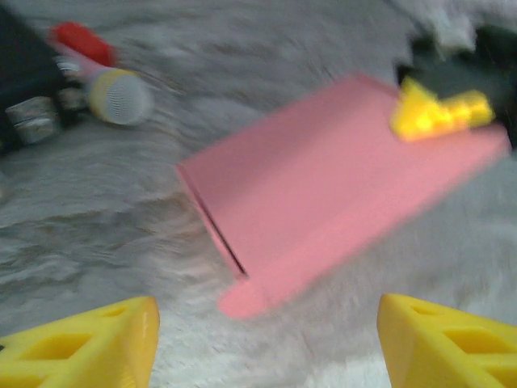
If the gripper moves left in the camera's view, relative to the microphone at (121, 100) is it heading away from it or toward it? toward it
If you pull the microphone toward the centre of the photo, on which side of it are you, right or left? right
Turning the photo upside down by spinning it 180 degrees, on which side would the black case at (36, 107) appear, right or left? right
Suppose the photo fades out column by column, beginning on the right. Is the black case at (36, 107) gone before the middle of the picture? no
